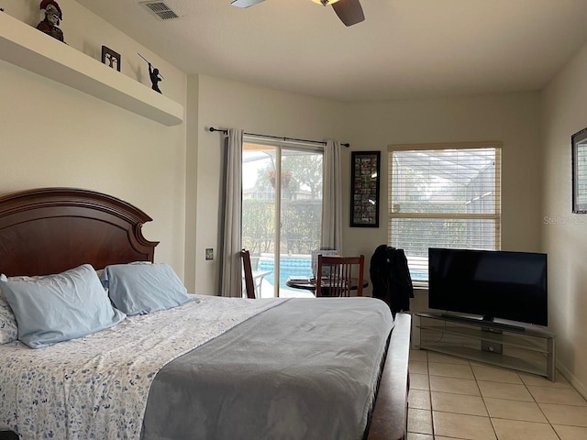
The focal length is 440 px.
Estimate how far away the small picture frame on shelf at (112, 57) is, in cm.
316.5
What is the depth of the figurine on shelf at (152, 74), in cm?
358.6
